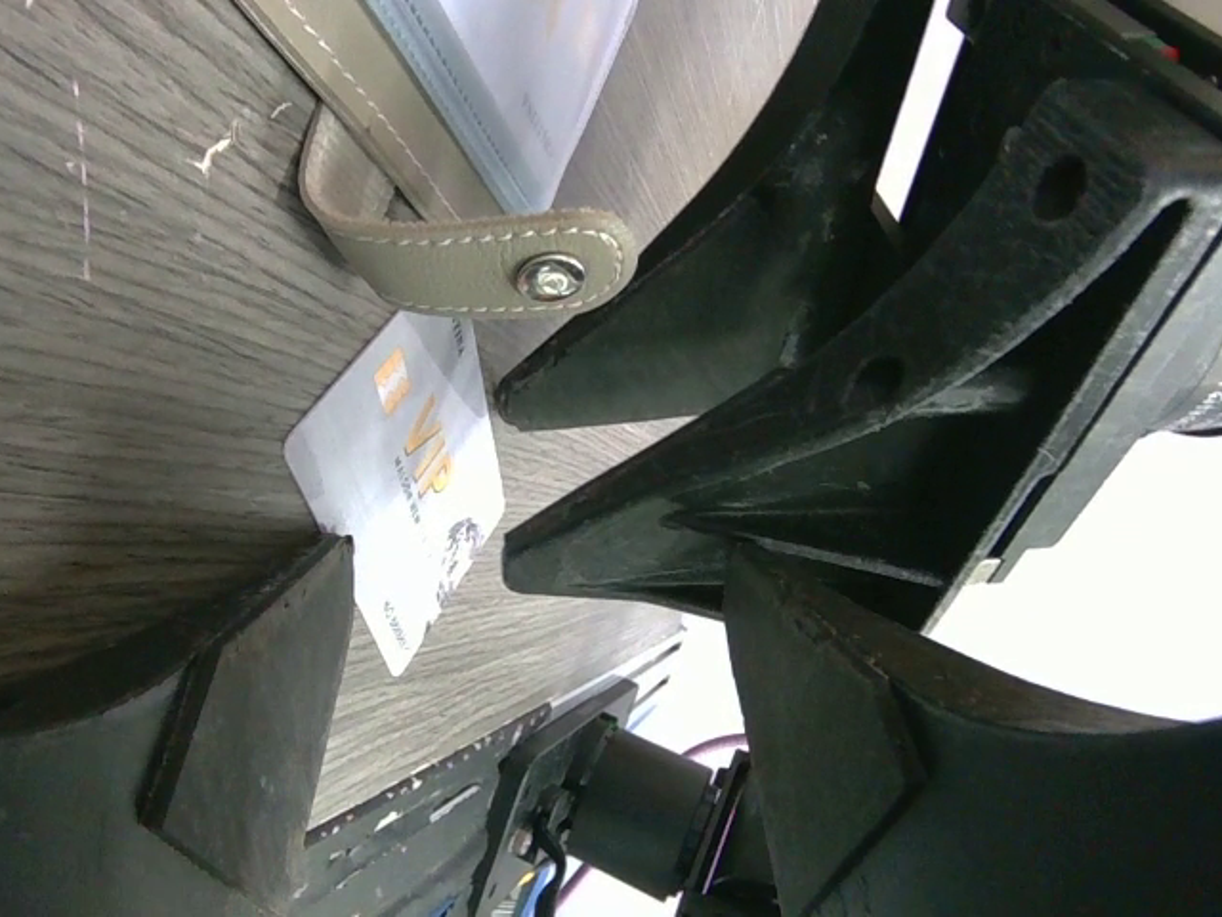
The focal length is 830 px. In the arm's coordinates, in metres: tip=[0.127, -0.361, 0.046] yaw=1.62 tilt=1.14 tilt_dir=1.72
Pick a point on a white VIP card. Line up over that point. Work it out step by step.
White VIP card: at (392, 444)
Where the gripper would land: (519, 558)
Gap right in the picture ≈ 0.007 m (measured in the arm's xy plane; from this camera angle, the point appears left of the landing spot)
Gap up in the picture ≈ 0.010 m
Picture right, in the arm's axes = (cos(yaw), sin(yaw)) = (cos(1.62), sin(1.62)) = (-0.049, 0.999)
Picture up, in the arm's axes = (-sin(yaw), cos(yaw)) = (-0.999, -0.049)
Move = gap right × picture right + gap up × picture up = 0.007 × (-0.049, 0.999) + 0.010 × (-0.999, -0.049) = (-0.010, 0.007) m
Goal = tip + move = (0.127, -0.361) + (-0.010, 0.007) = (0.117, -0.354) m
Distance to move = √((-0.010)² + 0.007²) = 0.012 m
Lined up before moving (within 0.02 m)? 0.012 < 0.02, so yes
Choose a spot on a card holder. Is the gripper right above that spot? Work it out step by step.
Card holder: at (476, 262)
Where the gripper would land: (519, 558)
Gap right in the picture ≈ 0.001 m
Gap up in the picture ≈ 0.059 m
Picture right, in the arm's axes = (cos(yaw), sin(yaw)) = (cos(1.62), sin(1.62)) = (-0.049, 0.999)
Picture up, in the arm's axes = (-sin(yaw), cos(yaw)) = (-0.999, -0.049)
Move = gap right × picture right + gap up × picture up = 0.001 × (-0.049, 0.999) + 0.059 × (-0.999, -0.049) = (-0.059, -0.002) m
Goal = tip + move = (0.127, -0.361) + (-0.059, -0.002) = (0.068, -0.363) m
Distance to move = √((-0.059)² + (-0.002)²) = 0.059 m
Lined up (within 0.02 m)? 0.059 ≥ 0.02, so no
